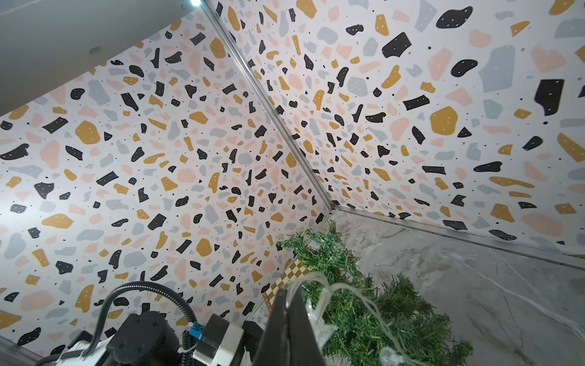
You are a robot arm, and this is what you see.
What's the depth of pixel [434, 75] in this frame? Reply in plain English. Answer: The z-distance from the camera to pixel [434, 75] is 415 mm.
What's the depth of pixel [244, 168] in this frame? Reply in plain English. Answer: The z-distance from the camera to pixel [244, 168] is 856 mm.
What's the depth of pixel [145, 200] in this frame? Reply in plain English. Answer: The z-distance from the camera to pixel [145, 200] is 700 mm.
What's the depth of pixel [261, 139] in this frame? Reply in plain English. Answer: The z-distance from the camera to pixel [261, 139] is 880 mm.
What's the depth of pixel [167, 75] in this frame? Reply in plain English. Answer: The z-distance from the camera to pixel [167, 75] is 713 mm.
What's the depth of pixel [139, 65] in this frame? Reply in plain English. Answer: The z-distance from the camera to pixel [139, 65] is 676 mm.
